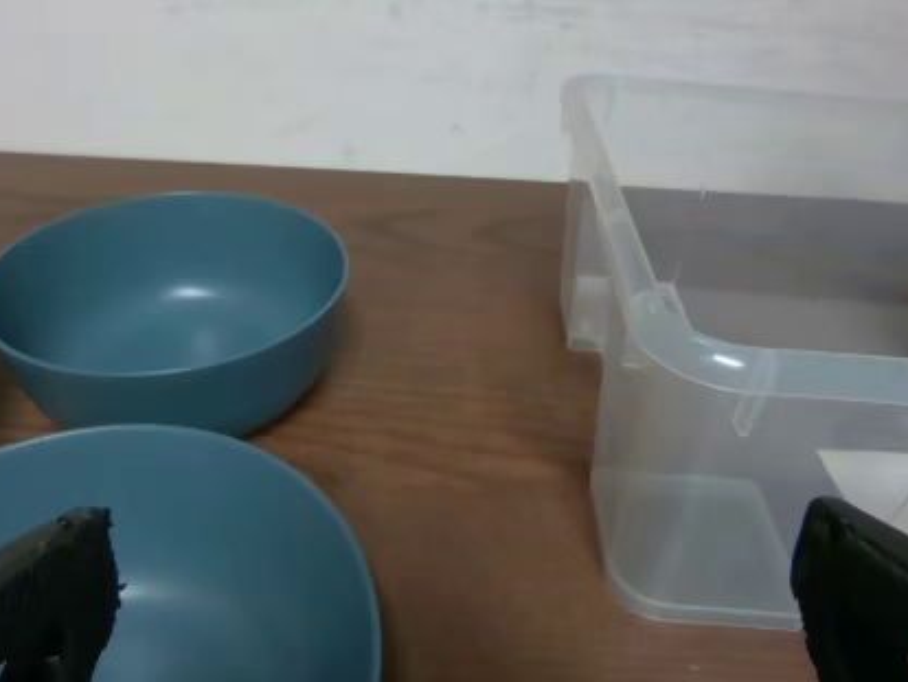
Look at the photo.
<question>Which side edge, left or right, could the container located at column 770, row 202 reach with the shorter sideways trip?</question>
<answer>Right</answer>
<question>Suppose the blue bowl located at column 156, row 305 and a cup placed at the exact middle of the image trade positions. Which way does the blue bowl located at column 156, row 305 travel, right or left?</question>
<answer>Right</answer>
